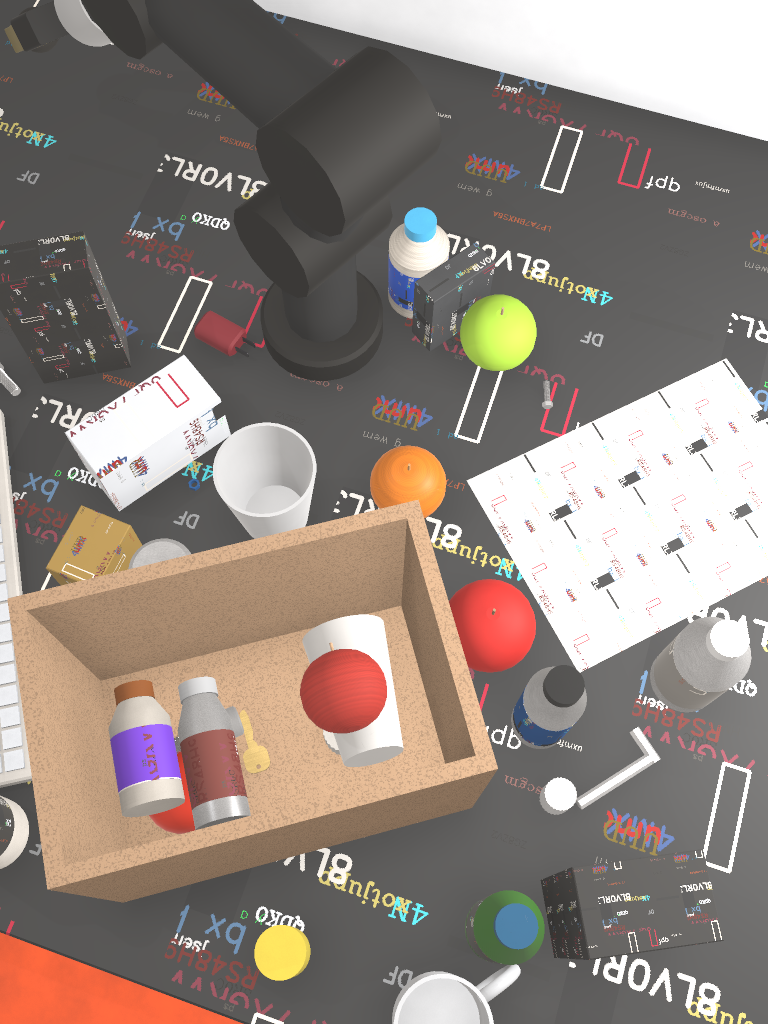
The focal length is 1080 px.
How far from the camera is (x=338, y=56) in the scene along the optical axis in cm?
123.2

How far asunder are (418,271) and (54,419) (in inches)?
15.04

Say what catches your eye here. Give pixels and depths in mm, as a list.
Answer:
- bottle (414, 256): 1017 mm
- box (631, 906): 745 mm

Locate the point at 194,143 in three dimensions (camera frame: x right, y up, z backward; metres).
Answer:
(-0.207, 0.403, -1.185)

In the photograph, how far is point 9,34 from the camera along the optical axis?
107.5 cm

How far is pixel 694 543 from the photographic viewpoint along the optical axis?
1014mm

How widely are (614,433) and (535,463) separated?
0.085 m

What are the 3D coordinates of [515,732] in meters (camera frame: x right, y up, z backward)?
(0.114, -0.192, -0.942)

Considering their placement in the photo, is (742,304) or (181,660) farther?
(742,304)

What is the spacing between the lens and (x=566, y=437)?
1.054 m

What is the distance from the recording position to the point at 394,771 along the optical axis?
0.932 m

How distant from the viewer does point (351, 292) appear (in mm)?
1006

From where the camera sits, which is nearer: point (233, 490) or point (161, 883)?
point (161, 883)

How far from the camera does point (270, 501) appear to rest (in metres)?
1.024

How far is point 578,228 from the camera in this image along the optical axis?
1.146 m

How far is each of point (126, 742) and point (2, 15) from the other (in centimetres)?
90.0

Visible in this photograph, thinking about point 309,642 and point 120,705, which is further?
point 309,642

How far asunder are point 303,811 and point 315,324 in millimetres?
487
